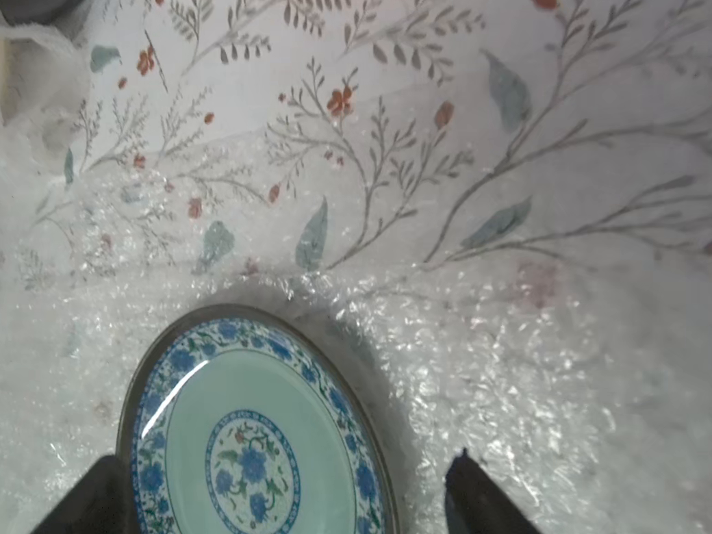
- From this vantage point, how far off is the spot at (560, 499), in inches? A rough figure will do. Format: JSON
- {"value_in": 7}
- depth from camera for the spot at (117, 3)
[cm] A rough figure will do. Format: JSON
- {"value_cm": 28}
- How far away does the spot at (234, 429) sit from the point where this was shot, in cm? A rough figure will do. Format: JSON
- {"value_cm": 23}
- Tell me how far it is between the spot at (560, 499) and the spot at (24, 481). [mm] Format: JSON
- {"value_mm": 331}
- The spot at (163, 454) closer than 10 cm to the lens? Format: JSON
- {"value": false}
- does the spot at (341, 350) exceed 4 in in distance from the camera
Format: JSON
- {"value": true}
